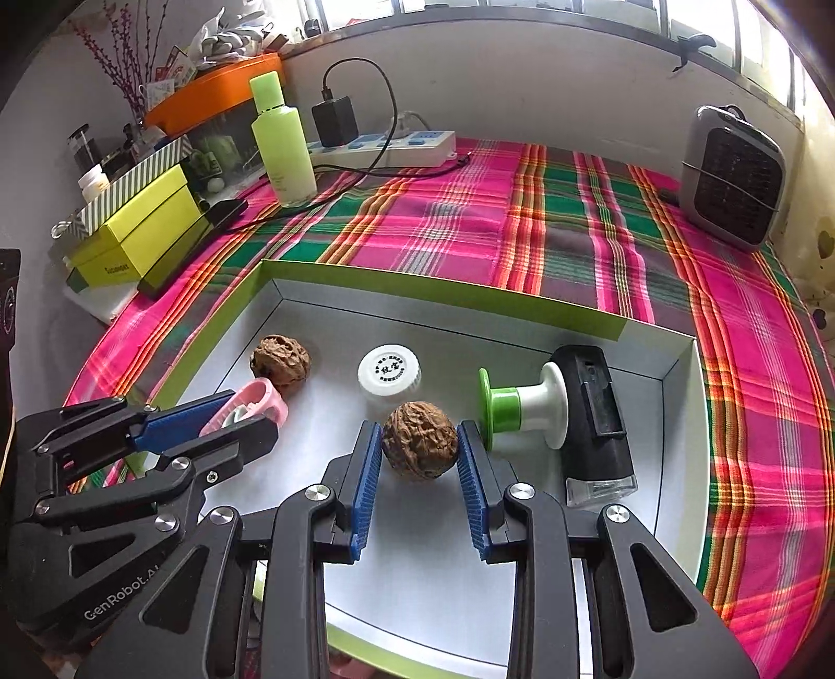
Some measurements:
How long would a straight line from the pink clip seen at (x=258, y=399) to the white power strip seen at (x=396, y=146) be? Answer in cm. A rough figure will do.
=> about 31 cm
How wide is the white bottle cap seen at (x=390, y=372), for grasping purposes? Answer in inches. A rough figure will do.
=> about 1 in
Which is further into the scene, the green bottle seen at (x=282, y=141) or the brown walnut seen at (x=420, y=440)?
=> the green bottle
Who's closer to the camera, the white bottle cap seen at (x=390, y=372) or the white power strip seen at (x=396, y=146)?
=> the white bottle cap
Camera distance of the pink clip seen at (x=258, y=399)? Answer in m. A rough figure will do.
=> about 0.14 m
